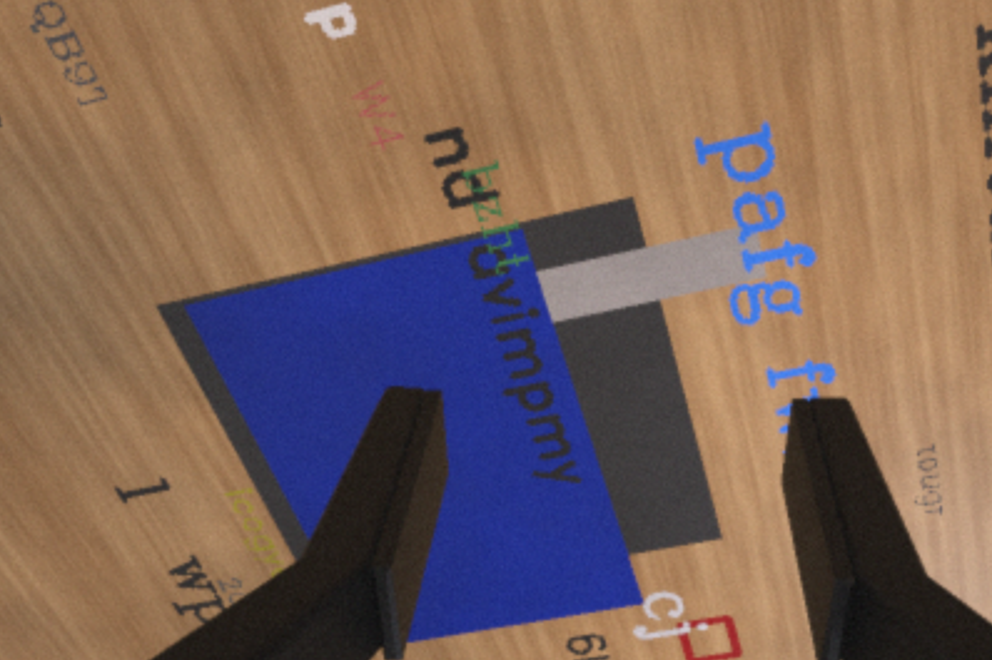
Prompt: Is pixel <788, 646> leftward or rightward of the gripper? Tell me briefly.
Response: Right, no doubt.

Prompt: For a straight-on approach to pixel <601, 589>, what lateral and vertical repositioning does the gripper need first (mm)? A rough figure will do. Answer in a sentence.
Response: Shift 4 millimeters to the left and 130 millimeters down.

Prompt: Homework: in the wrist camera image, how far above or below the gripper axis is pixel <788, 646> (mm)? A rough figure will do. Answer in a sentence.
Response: You need 150 millimeters down.

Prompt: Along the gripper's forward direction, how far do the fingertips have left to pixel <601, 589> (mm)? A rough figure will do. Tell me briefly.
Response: 107 millimeters.

